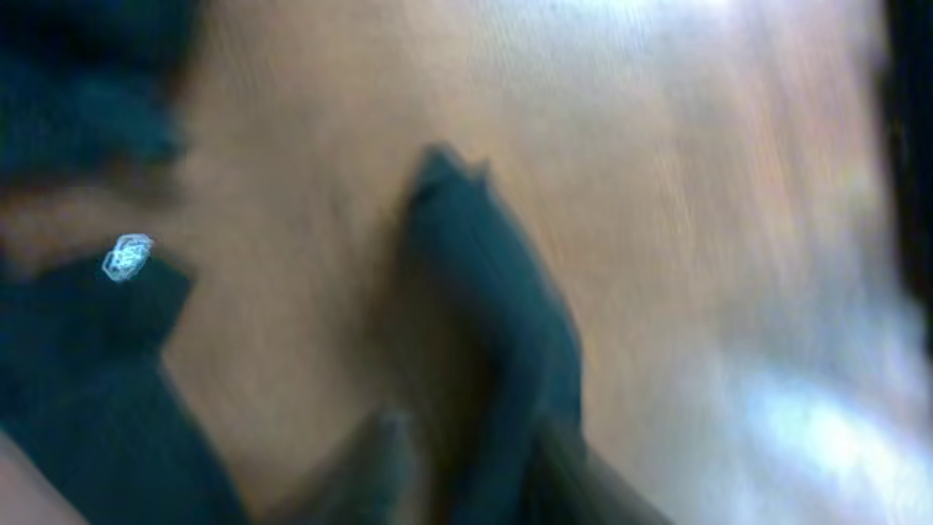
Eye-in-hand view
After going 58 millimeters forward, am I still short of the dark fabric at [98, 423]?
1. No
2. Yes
2
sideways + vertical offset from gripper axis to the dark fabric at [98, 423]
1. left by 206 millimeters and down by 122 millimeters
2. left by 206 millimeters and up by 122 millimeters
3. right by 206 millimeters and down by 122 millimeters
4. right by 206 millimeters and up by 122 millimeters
1
